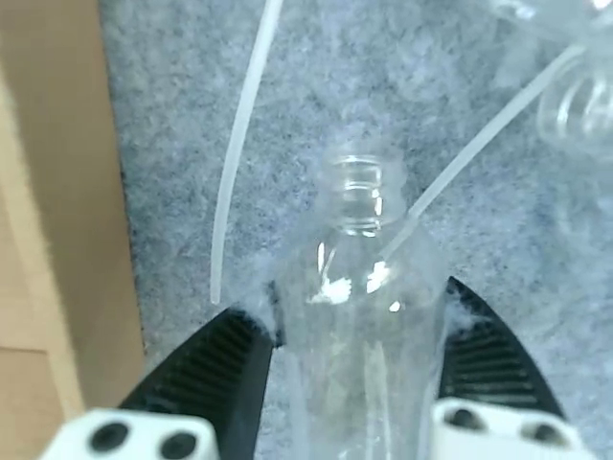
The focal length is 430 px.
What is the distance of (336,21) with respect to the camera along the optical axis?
0.320 feet

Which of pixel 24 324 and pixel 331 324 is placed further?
pixel 24 324

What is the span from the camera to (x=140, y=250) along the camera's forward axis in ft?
0.428

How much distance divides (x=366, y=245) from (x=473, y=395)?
0.045 m

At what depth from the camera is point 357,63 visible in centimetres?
10.2

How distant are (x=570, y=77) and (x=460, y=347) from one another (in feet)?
0.225

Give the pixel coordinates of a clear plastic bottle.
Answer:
(359,259)

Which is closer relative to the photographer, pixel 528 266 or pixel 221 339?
pixel 221 339

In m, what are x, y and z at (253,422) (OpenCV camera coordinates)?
(-0.012, 0.045, 0.101)

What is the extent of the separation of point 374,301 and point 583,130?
68 millimetres

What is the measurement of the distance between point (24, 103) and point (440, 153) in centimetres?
9.1

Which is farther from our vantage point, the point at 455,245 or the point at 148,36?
the point at 455,245

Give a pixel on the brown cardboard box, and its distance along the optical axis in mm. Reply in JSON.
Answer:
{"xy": [48, 192], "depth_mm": 81}

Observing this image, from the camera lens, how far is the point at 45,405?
0.437 ft

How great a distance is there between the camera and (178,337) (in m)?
0.148

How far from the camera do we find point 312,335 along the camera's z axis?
12.4 cm

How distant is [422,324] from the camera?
11.8cm

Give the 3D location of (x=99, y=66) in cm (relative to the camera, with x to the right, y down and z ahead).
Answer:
(-4.7, -3.7, 10.0)

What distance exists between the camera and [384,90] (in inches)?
4.13
